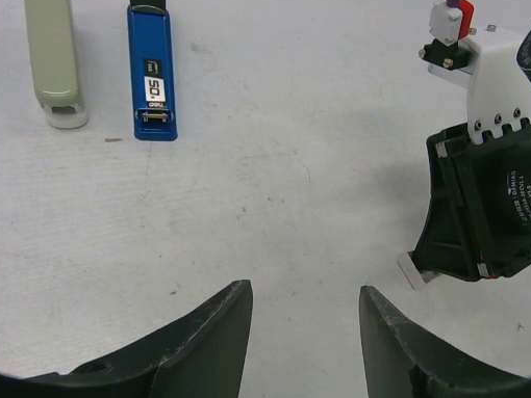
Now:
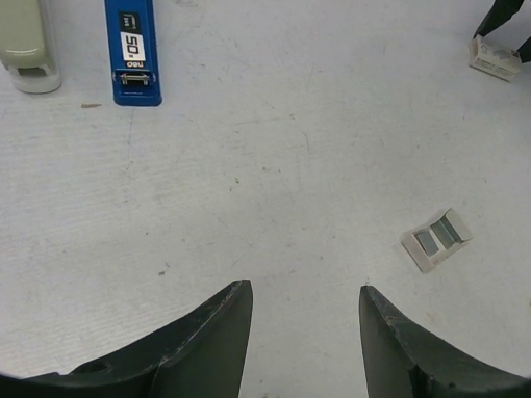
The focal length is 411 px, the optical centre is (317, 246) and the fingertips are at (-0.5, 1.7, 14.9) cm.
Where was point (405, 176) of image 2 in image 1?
[399, 206]
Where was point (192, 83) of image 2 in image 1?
[204, 121]
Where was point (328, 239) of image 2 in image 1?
[327, 264]
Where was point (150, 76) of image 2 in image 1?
[168, 114]
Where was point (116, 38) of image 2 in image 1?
[139, 82]
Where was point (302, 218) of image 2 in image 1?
[303, 245]
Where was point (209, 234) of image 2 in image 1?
[218, 257]
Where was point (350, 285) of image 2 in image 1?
[347, 307]
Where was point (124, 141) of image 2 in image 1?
[142, 172]
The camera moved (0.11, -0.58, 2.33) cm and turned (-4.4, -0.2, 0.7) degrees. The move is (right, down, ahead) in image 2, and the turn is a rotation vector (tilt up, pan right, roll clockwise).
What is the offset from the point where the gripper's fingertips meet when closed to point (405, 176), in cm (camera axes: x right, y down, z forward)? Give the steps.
Same point in image 1: (399, 206)
Lens distortion: small
Without the rotation = (399, 206) rotated by (4.4, 0.2, -0.7) degrees = (401, 173)
Shift in x = 401 − 405 = -4 px, too small to triangulate
Estimated depth ≈ 34.7 cm
Right of the camera = (x − centre x) × depth ÷ focal length = (405 − 317) × 34.7 ÷ 411 = 7.4 cm
Down from the camera = (y − centre y) × depth ÷ focal length = (176 − 246) × 34.7 ÷ 411 = -5.9 cm
From the fingertips = (right, down, depth) − fingertips = (7.4, -5.9, 34.7) − (-0.5, 1.7, 14.9) = (7.9, -7.6, 19.8) cm
Between the fingers? no
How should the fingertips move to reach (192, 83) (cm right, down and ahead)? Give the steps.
Same point in image 1: (204, 121)
Lens distortion: small
Without the rotation = (204, 121) rotated by (4.4, 0.2, -0.7) degrees = (201, 87)
Shift in x = 201 − 192 = 9 px, too small to triangulate
Estimated depth ≈ 31.3 cm
Right of the camera ≈ -9.6 cm
Down from the camera ≈ -12.6 cm
From the fingertips = (right, down, depth) − fingertips = (-9.6, -12.6, 31.3) − (-0.5, 1.7, 14.9) = (-9.1, -14.3, 16.4) cm
Between the fingers? no
